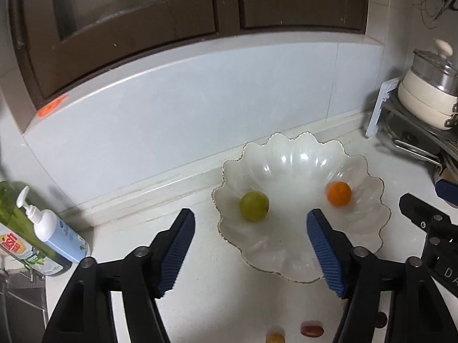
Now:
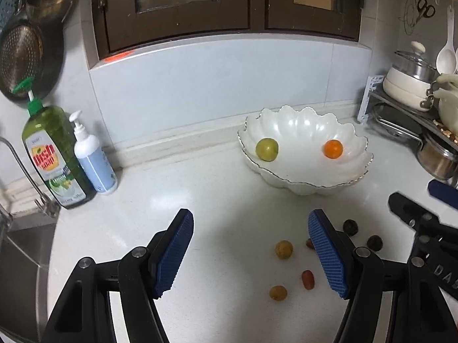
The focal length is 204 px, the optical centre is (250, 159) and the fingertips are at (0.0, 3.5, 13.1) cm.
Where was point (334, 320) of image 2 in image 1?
out of view
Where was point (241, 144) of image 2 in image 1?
[218, 209]
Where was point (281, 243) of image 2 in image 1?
[272, 335]
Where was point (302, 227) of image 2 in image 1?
[298, 311]
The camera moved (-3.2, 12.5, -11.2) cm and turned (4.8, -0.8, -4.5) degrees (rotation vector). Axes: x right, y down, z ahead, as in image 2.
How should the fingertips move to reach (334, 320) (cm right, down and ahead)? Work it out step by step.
In image 1: out of view, so can't triangulate
Depth ≈ 19.2 cm
Right of the camera ≈ 11.4 cm
Down from the camera ≈ 21.9 cm
Offset = (right, down, depth) − fingertips = (11.4, 21.9, 19.2) − (0.0, 3.5, 13.1) = (11.4, 18.4, 6.1) cm
Would closing now pinch that exact spot? no
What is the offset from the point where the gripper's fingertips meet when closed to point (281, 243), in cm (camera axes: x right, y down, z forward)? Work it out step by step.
In image 1: (272, 335)
Lens distortion: too large to triangulate
Depth ≈ 27.6 cm
Right of the camera ≈ 4.5 cm
Down from the camera ≈ 12.2 cm
Offset = (right, down, depth) − fingertips = (4.5, 12.2, 27.6) − (0.0, 3.5, 13.1) = (4.5, 8.7, 14.5) cm
Would closing now pinch that exact spot? no
